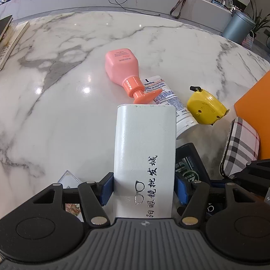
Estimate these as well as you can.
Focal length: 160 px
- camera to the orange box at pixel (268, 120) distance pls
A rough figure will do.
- 18 centimetres
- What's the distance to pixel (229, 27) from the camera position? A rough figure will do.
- 115 centimetres
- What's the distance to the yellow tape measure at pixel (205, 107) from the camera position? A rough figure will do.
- 20 centimetres
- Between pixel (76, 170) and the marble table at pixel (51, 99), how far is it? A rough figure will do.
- 12 centimetres
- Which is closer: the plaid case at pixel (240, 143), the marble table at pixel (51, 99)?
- The plaid case
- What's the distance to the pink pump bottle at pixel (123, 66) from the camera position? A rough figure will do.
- 21 centimetres
